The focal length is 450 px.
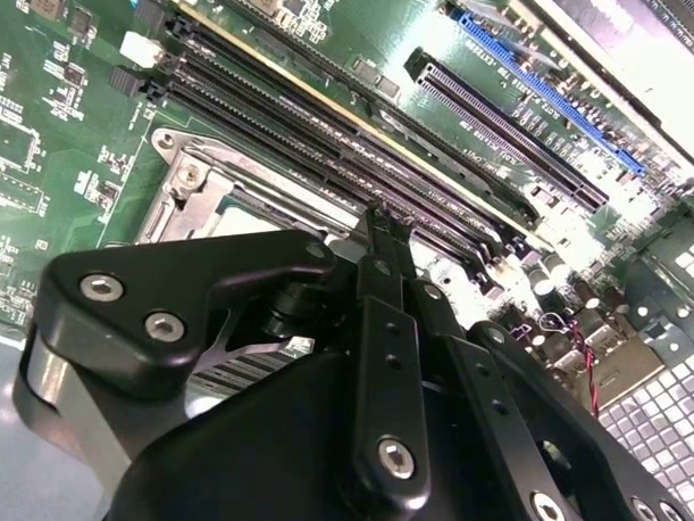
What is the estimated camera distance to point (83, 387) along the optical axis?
0.07 m

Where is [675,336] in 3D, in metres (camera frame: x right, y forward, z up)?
(0.138, 0.187, -0.032)

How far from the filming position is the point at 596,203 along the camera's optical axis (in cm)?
16.9

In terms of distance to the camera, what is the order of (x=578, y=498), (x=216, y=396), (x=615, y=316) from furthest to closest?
(x=216, y=396) > (x=615, y=316) > (x=578, y=498)

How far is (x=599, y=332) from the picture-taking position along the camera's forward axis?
202 millimetres

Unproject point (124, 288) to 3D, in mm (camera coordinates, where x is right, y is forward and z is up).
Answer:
(-38, 76, -5)

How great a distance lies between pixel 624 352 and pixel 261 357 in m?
0.17

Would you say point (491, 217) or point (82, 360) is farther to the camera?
point (491, 217)

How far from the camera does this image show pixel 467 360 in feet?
0.31

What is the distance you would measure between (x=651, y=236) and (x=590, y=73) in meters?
0.14

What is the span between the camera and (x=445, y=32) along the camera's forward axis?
0.14m

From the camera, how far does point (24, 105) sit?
14.6cm

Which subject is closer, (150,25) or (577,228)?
(150,25)

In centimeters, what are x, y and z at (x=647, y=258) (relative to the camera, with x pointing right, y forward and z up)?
(13.0, 19.3, 0.1)

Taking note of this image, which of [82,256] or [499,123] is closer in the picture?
[82,256]

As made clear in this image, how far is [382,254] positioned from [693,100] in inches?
3.13

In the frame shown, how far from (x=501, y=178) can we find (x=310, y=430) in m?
0.13

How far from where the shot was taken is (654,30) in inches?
3.11

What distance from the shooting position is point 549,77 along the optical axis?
106 millimetres

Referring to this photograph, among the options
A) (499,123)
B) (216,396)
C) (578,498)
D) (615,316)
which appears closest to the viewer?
(578,498)

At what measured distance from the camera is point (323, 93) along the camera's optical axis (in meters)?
0.12

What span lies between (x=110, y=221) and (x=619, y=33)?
0.556ft

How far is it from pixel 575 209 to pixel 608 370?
80 millimetres
